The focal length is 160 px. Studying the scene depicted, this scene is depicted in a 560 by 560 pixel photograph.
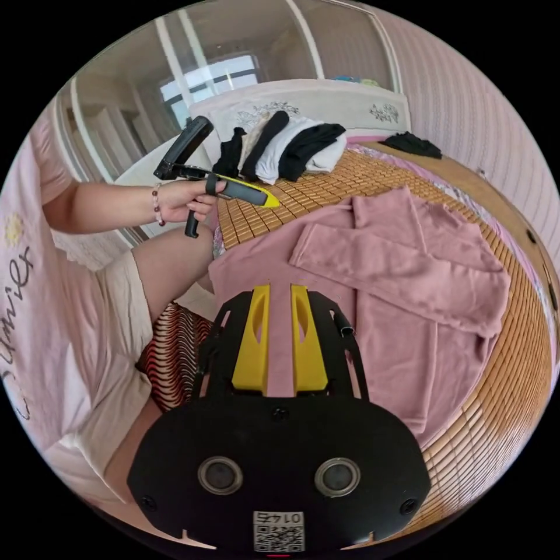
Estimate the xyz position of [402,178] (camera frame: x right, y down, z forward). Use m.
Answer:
(0.479, -0.423, 0.463)

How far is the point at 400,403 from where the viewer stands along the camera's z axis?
14.4cm

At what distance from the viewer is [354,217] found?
1.172ft

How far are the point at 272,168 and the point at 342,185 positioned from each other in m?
0.249

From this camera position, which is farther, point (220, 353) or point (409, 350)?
point (409, 350)

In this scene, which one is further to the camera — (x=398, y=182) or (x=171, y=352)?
(x=398, y=182)

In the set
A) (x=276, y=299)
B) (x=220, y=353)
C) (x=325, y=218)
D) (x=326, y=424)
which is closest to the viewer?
(x=326, y=424)

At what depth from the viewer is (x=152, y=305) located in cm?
30.0

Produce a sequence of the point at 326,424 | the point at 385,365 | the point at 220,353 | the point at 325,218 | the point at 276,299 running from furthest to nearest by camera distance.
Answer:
the point at 325,218, the point at 276,299, the point at 385,365, the point at 220,353, the point at 326,424

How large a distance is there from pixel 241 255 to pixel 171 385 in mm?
319

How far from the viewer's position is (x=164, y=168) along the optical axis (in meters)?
0.180

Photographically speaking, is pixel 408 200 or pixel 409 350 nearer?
pixel 409 350

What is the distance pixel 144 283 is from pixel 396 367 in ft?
1.605

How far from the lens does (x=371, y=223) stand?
336 mm

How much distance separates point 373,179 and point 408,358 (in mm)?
591

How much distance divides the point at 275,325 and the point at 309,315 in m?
0.166

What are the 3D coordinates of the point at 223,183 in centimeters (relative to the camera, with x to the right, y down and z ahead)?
(-8.5, -14.8, 20.5)

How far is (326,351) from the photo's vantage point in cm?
7.1

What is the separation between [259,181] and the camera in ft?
1.995

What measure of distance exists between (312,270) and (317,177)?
46.1 centimetres

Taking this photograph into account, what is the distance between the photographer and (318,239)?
1.092 ft

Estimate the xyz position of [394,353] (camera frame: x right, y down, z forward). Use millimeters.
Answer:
(154, 95, 183)

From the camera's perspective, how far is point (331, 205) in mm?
403
